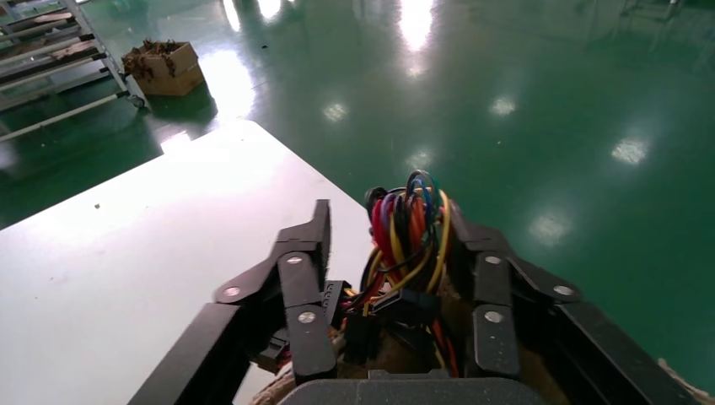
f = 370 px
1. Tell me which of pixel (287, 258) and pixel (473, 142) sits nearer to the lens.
pixel (287, 258)
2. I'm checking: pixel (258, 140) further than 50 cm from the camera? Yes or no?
yes
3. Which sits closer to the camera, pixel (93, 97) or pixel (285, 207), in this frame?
pixel (285, 207)
